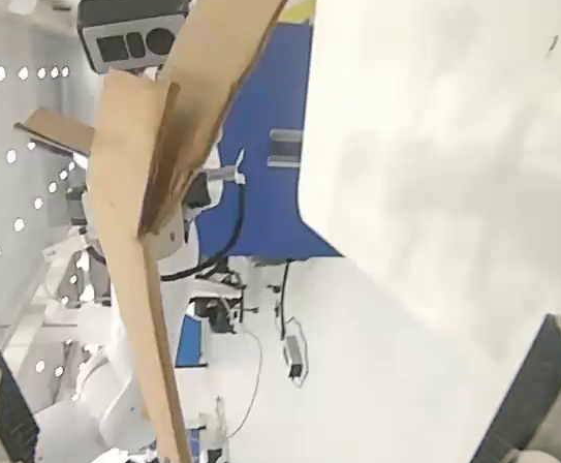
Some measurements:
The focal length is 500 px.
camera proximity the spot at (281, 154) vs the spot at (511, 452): the spot at (511, 452)
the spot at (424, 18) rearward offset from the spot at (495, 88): 98 mm
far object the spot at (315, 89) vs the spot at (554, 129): the spot at (315, 89)
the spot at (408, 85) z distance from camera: 473 mm
